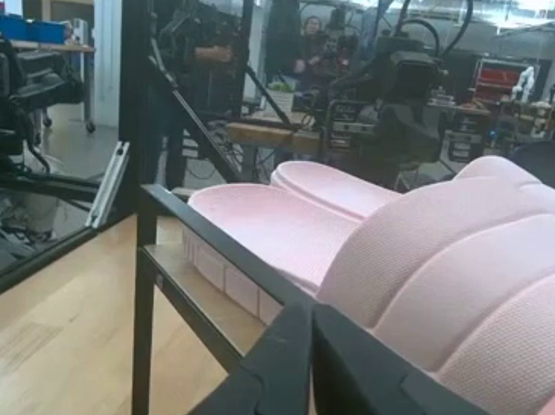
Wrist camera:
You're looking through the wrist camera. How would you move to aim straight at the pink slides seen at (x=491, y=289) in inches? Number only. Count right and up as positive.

(2.0, 0.0)

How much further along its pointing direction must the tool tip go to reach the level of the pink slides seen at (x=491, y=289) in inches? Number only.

1.0

